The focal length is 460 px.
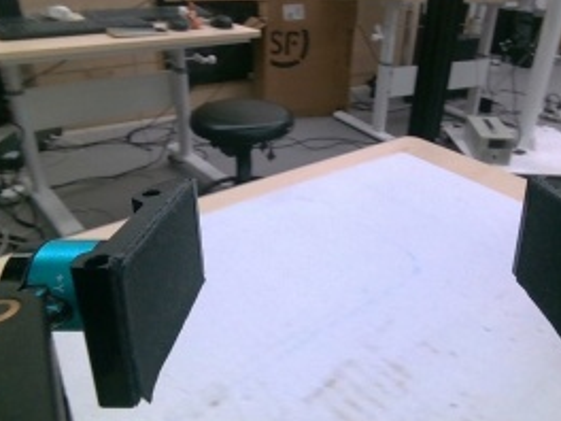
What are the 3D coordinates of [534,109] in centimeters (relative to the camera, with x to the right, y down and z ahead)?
(121.2, -48.2, 209.3)

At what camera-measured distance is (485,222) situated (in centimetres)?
48.8

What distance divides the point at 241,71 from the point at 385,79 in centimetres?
90.4

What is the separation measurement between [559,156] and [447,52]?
1068mm

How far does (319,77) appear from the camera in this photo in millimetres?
2678

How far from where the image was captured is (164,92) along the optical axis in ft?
6.273

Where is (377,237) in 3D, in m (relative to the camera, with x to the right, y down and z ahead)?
(0.098, 0.027, 0.461)

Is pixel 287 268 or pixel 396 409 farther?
pixel 287 268

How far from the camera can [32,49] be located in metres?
1.179

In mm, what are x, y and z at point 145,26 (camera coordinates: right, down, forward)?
(-420, -578, 1472)

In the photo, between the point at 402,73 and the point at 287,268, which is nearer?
the point at 287,268

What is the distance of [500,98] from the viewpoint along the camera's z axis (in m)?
2.918

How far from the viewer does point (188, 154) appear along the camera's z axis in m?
2.041

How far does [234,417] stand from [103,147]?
7.222ft

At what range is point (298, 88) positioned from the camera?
8.750ft

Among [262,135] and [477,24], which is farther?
[477,24]

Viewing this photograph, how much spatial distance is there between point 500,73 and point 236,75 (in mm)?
1954

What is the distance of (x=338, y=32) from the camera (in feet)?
8.445

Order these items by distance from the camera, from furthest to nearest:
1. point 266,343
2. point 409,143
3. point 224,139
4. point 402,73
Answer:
1. point 402,73
2. point 224,139
3. point 409,143
4. point 266,343

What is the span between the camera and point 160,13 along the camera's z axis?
163.2 cm

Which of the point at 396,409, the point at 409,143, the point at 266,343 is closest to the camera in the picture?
the point at 396,409

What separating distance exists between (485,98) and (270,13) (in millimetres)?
1458

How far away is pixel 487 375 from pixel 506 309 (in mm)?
79
